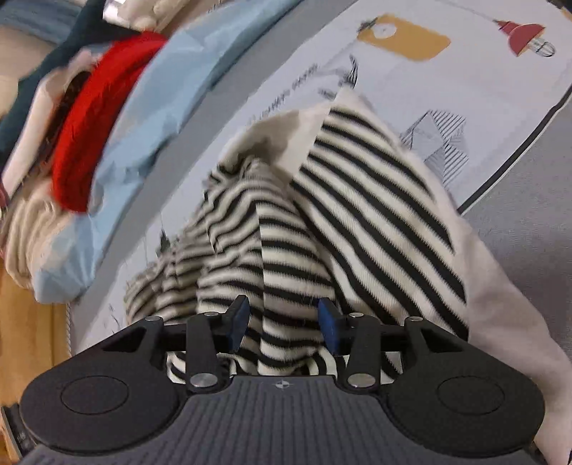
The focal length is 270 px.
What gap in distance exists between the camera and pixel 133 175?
55.8 cm

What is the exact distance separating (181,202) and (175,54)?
1.050ft

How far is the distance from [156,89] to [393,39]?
0.47m

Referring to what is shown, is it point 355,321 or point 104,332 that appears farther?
point 104,332

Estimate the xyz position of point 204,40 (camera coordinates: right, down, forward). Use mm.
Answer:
(-156, -392, 400)

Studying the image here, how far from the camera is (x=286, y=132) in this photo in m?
0.24

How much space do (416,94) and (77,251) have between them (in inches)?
37.28

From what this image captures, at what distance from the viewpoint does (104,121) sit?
497 mm

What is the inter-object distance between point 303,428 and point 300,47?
415mm

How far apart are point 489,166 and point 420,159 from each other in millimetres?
56

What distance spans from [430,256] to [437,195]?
0.138ft

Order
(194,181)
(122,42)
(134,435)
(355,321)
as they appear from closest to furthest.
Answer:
(134,435)
(355,321)
(194,181)
(122,42)

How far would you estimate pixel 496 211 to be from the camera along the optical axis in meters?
0.14

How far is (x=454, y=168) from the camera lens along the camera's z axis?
165mm

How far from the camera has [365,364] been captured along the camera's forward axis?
0.06 meters

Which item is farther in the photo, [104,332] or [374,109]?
[104,332]

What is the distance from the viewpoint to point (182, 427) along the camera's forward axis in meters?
0.04

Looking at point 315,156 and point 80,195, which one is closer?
point 315,156

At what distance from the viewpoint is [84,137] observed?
49.7 cm

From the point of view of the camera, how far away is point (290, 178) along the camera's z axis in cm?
23.3

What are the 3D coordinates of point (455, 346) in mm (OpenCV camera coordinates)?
(53, 33, 66)

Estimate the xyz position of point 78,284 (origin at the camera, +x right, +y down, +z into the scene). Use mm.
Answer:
(-742, 159, 754)

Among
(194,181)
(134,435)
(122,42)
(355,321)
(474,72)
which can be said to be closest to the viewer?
(134,435)
